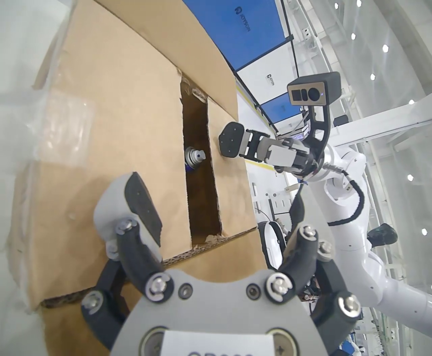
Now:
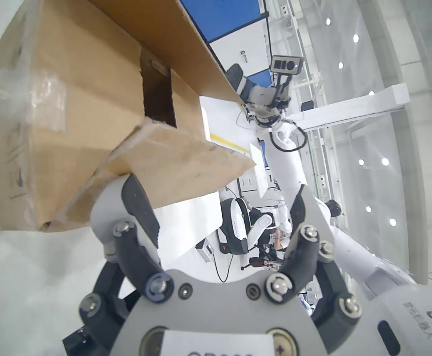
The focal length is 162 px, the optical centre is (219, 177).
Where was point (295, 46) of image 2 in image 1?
[320, 64]
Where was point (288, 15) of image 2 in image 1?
[310, 36]
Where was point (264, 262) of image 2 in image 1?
[305, 296]
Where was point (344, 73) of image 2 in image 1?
[377, 84]
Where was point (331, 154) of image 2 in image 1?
[374, 170]
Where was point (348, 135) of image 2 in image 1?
[391, 148]
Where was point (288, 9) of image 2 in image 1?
[310, 31]
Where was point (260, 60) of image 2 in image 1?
[287, 81]
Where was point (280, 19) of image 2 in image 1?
[303, 41]
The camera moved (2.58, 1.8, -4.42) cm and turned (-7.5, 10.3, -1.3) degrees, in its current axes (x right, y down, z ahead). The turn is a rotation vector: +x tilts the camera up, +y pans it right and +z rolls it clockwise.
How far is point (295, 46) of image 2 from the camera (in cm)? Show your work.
In image 1: (320, 64)
Lens distortion: too large to triangulate
Depth by eye ≈ 480.6 cm
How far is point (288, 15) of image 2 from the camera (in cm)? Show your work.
In image 1: (310, 36)
Lens distortion: too large to triangulate
Depth by eye ≈ 437.2 cm
